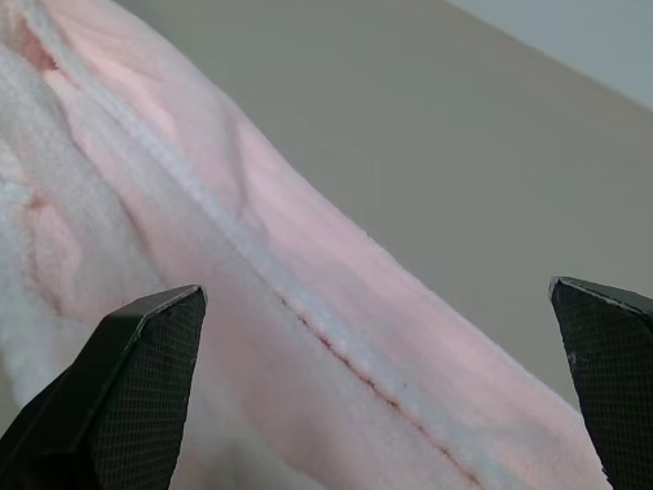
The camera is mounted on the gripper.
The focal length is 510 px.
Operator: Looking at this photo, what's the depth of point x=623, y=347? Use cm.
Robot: 7.8 cm.
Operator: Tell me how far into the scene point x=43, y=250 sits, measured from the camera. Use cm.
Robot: 15.3 cm.
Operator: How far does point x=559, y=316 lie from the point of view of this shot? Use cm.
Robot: 10.2 cm.
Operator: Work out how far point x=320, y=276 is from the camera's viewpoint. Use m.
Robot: 0.200 m.
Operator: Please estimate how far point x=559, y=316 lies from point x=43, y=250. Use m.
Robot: 0.142 m.
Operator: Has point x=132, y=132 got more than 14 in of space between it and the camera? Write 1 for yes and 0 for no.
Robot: 0
